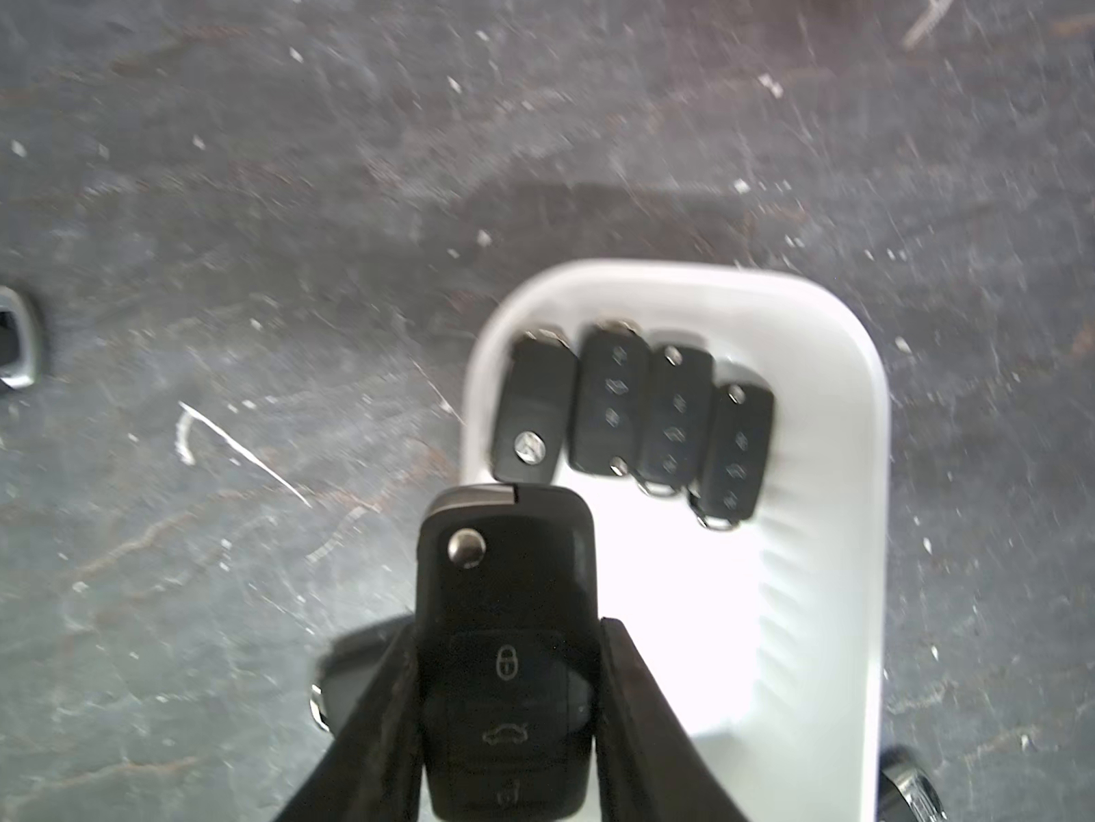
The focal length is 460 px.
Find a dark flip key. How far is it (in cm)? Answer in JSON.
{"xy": [724, 494], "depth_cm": 21.9}
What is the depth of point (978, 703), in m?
0.261
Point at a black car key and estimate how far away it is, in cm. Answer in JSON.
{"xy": [505, 549], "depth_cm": 7.9}
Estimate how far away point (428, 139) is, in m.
0.217
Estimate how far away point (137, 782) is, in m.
0.206
